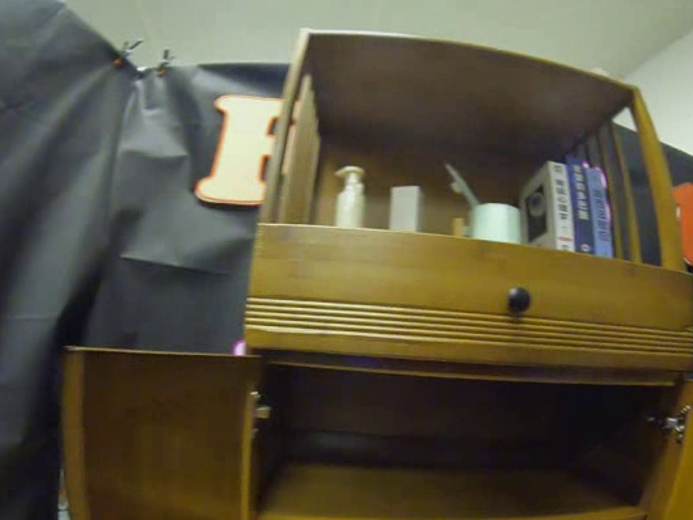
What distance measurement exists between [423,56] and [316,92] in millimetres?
216

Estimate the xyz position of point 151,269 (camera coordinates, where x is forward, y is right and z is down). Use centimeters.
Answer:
(75.7, -37.9, 0.7)

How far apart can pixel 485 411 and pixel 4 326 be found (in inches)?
32.79

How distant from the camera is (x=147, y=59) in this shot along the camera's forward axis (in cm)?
93.5

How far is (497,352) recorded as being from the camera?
374mm

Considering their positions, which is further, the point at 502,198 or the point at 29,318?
the point at 502,198

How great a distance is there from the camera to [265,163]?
0.88m

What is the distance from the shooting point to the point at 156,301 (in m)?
0.75

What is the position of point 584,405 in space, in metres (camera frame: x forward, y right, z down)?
(0.589, 0.410, 0.262)

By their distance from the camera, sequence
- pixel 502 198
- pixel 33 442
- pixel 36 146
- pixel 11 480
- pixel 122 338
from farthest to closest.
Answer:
pixel 502 198 > pixel 122 338 > pixel 36 146 > pixel 33 442 > pixel 11 480

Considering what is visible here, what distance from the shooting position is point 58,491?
52.3cm

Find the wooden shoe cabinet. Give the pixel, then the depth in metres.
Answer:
[469,313], 0.386 metres

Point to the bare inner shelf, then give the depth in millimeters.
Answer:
[443, 503], 437 millimeters

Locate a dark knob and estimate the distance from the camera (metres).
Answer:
[518,299], 0.382 metres

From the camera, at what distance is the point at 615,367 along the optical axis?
0.36 metres

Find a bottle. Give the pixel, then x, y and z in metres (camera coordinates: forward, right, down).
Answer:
(349, 199), at (0.696, 0.004, -0.116)

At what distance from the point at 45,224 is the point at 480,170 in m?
0.83

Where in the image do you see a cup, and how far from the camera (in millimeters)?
(493, 220), 599 millimeters

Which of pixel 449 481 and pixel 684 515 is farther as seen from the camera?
pixel 449 481

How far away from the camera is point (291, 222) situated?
2.045ft

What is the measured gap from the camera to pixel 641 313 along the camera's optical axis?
37.6 centimetres

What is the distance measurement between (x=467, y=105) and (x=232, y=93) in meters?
0.55
